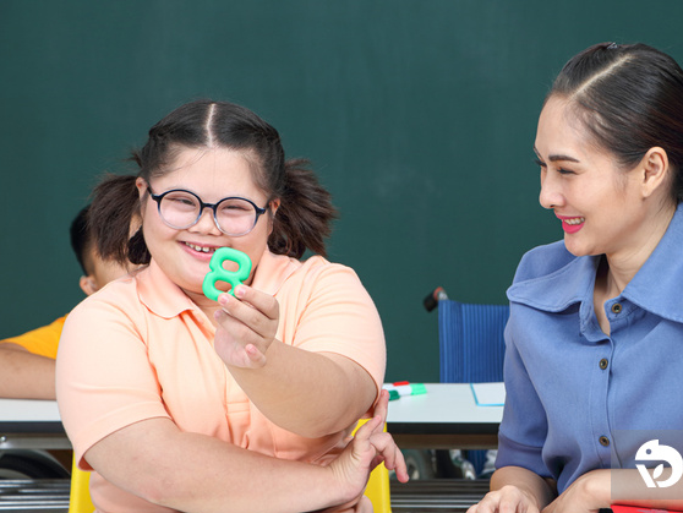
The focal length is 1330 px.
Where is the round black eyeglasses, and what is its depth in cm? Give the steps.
Location: (194, 206)
Edges: (156, 203), (258, 218)
Size in pixels = √((258 - 156)² + (218 - 203)²) = 103 px
True size ≈ 12.9 cm
Depth = focal length · true size / size in pixels = 1330 · 12.9 / 103 = 166.6 cm
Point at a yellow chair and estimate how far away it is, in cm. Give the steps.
Location: (87, 505)
Edges: (70, 492), (388, 487)
Size in pixels = √((388 - 70)² + (492 - 487)²) = 318 px
True size ≈ 44.4 cm
Depth = focal length · true size / size in pixels = 1330 · 44.4 / 318 = 185.7 cm
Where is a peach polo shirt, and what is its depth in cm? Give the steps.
Location: (186, 370)
Edges: (59, 399), (377, 316)
Size in pixels = √((377 - 59)² + (399 - 316)²) = 329 px
True size ≈ 41.4 cm
Depth = focal length · true size / size in pixels = 1330 · 41.4 / 329 = 167.4 cm
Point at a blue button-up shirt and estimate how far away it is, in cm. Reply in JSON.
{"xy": [666, 354], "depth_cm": 170.5}
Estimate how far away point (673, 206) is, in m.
1.785
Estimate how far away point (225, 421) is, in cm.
168.5
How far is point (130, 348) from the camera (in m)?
1.650
